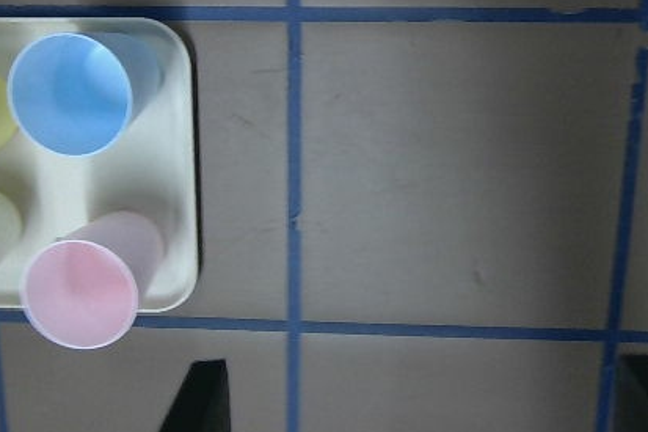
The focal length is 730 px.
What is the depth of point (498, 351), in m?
0.562
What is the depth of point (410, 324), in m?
0.562
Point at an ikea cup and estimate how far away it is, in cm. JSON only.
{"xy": [80, 85], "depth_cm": 49.6}
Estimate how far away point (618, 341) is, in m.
0.555
